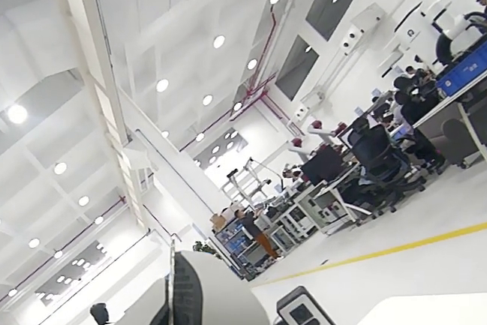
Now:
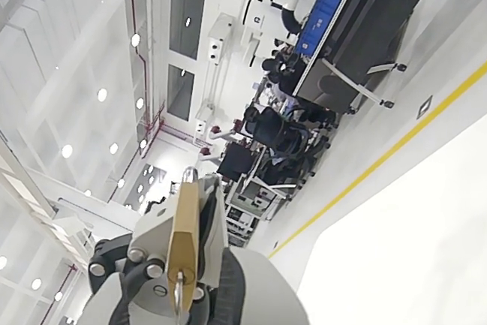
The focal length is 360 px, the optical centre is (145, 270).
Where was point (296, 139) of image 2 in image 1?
[393, 169]
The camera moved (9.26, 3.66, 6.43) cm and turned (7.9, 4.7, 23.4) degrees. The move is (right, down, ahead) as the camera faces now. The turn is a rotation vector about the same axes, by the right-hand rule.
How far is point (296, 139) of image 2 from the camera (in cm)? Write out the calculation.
Match in image 1: (393, 169)
Lens distortion: too large to triangulate
Estimated depth ≈ 474.8 cm
